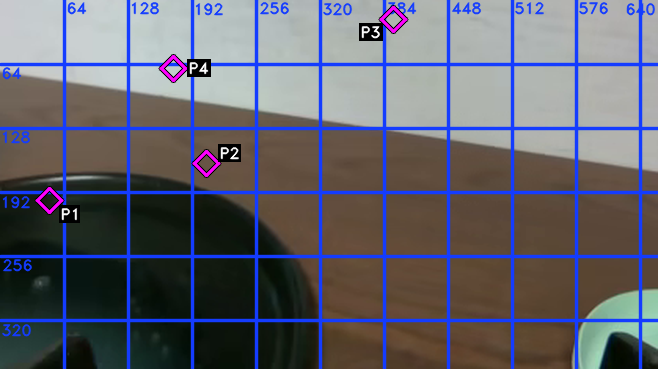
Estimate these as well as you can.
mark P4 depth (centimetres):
65.8
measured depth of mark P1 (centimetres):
43.1
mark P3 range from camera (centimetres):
54.7
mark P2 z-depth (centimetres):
52.1
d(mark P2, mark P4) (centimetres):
20.2
